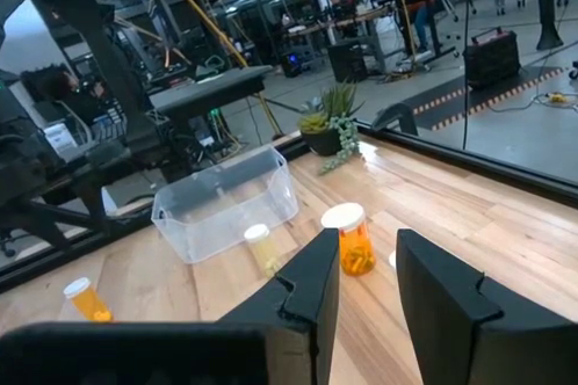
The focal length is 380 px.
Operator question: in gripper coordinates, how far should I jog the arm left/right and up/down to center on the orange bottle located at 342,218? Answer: 0.5 cm left / 11.8 cm down
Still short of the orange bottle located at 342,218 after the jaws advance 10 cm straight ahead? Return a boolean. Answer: true
